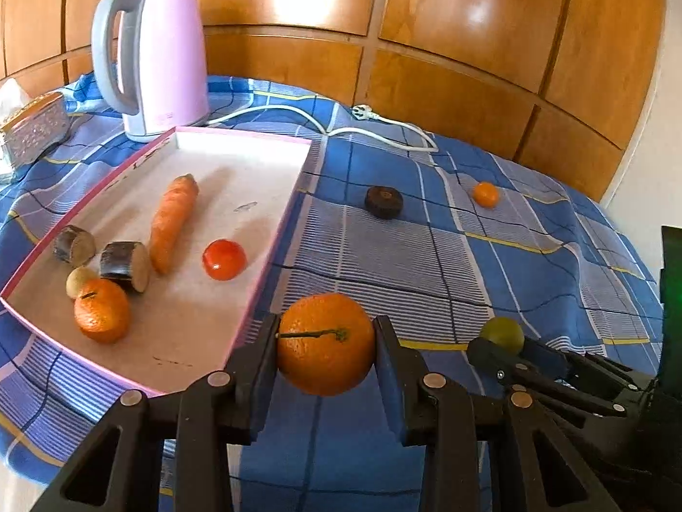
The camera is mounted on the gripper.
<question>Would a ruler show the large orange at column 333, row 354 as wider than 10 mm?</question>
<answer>yes</answer>
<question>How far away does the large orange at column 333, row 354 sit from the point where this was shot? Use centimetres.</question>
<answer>9.6 cm</answer>
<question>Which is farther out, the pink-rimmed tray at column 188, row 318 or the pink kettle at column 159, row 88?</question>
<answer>the pink kettle</answer>
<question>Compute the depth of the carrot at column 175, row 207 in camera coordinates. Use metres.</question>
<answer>0.216 m</answer>
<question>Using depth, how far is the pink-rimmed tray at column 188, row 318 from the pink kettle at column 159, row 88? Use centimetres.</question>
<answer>31.9 cm</answer>
